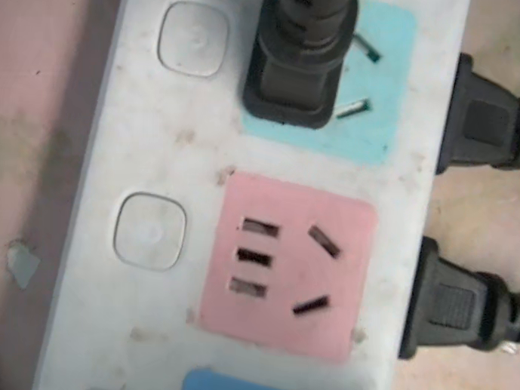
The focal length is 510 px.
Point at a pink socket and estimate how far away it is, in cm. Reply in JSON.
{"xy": [287, 265], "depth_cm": 10.8}
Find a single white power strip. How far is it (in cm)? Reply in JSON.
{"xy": [99, 328], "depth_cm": 10.8}
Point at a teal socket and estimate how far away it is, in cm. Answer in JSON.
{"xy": [381, 117], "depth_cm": 10.9}
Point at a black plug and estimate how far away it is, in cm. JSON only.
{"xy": [295, 62], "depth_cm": 9.3}
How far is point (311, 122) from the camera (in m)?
0.11
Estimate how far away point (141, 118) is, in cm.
11.1
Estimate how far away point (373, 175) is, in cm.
10.9
